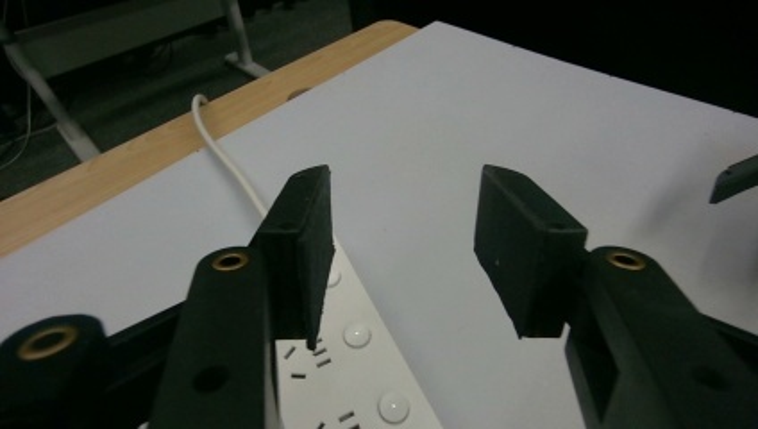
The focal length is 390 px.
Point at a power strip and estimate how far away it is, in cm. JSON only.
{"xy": [349, 386], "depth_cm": 19.7}
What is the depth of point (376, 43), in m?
0.55
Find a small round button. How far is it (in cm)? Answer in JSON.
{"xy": [394, 403], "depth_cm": 19.1}
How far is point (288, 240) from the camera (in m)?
0.08
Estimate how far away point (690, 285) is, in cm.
26.9
